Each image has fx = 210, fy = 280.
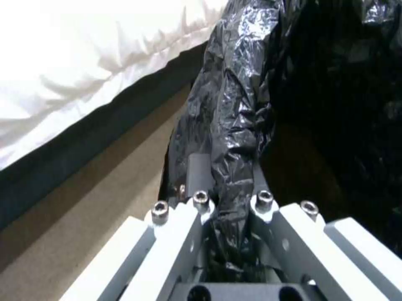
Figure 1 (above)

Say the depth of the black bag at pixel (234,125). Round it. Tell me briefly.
About 0.11 meters.
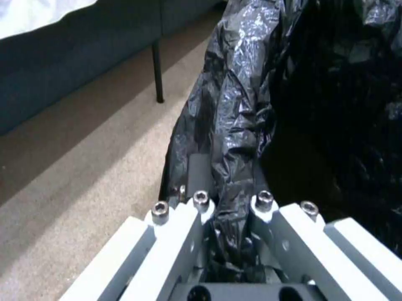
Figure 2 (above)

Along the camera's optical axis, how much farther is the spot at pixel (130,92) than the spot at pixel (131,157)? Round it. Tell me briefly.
by 0.19 meters
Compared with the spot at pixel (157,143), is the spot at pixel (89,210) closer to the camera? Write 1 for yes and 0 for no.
1
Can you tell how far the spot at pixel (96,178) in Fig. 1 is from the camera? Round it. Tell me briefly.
That's 0.71 meters.
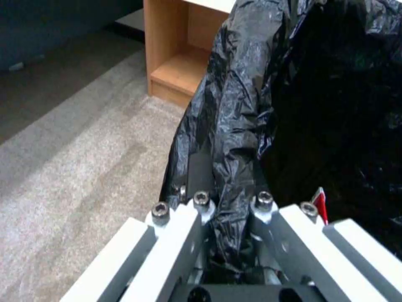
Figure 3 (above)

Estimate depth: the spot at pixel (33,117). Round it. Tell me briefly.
0.63 meters or so.
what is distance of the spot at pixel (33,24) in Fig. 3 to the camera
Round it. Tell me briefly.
The depth is 0.46 meters.
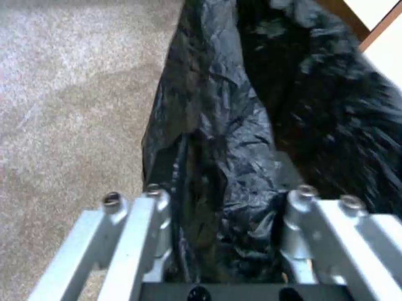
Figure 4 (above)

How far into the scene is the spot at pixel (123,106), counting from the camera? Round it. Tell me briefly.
Estimated at 0.40 meters.
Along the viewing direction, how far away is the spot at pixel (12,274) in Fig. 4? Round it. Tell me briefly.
Somewhere near 0.23 meters.
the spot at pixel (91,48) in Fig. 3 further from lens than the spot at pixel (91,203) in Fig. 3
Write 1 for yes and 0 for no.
1
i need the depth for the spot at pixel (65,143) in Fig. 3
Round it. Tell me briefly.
It's 0.59 meters away.
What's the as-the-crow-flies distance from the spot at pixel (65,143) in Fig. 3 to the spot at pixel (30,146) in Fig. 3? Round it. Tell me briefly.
About 0.09 meters, straight-line.
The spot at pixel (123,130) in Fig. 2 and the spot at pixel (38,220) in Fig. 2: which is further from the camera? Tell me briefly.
The spot at pixel (123,130) in Fig. 2 is further.
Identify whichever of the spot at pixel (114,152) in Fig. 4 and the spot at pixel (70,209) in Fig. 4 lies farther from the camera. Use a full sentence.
The spot at pixel (114,152) in Fig. 4 is the more distant one.
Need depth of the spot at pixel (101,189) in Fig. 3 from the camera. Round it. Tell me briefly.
Somewhere near 0.51 meters.
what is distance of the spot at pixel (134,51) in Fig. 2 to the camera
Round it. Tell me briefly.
The depth is 0.56 meters.
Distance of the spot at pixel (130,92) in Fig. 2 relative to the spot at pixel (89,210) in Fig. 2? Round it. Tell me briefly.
It's about 0.41 meters.
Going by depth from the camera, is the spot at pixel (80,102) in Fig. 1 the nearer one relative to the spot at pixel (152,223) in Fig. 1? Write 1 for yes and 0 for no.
0
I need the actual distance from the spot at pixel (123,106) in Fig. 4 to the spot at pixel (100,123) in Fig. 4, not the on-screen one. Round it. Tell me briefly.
Approximately 0.06 meters.
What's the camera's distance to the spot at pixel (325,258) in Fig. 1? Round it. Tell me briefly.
I'd say 0.06 meters.
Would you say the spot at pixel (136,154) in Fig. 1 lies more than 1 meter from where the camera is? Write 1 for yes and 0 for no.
0
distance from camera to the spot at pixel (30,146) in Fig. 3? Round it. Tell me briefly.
0.56 meters or so.
